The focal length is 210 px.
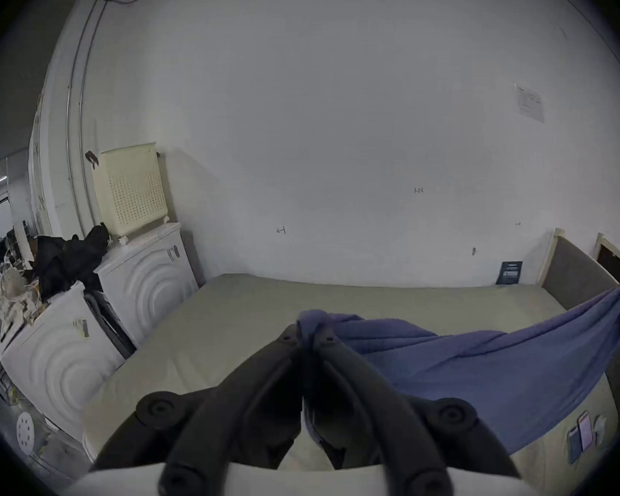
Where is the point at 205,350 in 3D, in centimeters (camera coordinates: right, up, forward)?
(-38.4, -38.0, 63.9)

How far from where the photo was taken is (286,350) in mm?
85

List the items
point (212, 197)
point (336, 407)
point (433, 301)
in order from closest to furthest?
point (336, 407) < point (433, 301) < point (212, 197)

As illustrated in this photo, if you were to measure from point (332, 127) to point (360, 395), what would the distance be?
885mm

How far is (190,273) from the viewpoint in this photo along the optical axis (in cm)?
111.3

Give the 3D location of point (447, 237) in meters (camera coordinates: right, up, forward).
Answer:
(0.642, 0.045, 0.823)

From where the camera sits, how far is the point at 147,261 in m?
0.80

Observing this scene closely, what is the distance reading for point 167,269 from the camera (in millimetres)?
937

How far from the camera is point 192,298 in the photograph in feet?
3.03

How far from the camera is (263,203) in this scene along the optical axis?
96.9cm

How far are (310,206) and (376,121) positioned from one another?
47.0 cm

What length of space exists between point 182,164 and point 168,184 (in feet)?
0.64

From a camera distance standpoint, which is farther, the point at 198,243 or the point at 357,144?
the point at 198,243

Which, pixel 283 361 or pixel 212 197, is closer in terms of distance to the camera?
pixel 283 361

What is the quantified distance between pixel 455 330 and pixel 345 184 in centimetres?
75.4

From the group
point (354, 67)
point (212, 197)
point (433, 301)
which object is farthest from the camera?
point (212, 197)

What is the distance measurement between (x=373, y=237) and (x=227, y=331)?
0.74 metres

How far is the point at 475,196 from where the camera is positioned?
2.333 ft

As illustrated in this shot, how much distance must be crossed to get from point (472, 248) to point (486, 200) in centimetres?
24.4

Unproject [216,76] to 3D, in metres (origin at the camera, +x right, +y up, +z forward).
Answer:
(-0.471, 0.850, 0.721)

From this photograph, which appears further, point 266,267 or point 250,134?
point 266,267

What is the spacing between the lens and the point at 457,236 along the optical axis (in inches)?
31.87

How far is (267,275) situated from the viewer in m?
1.14
